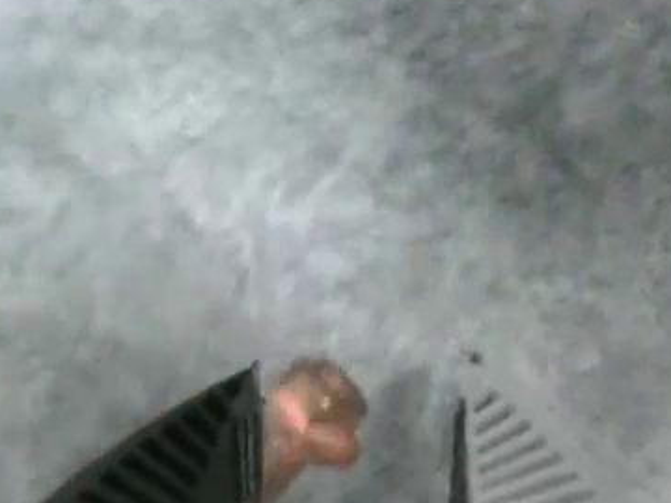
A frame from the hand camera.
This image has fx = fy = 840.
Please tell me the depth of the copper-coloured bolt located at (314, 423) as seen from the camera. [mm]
roughly 123 mm
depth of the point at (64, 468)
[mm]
roughly 151 mm
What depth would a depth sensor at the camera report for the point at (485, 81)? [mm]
roughly 135 mm
